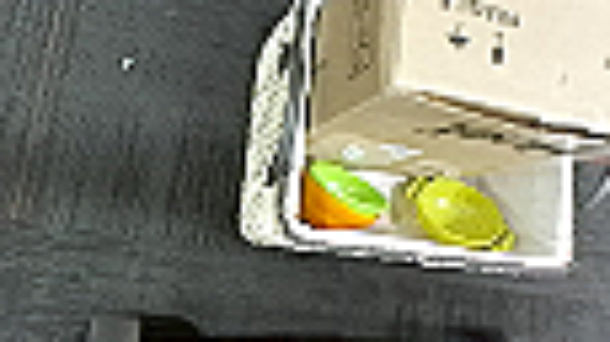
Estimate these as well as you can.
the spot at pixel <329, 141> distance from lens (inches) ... 21.1
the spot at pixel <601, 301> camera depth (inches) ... 32.9
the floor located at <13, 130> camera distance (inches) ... 22.0
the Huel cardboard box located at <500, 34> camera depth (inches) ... 15.6
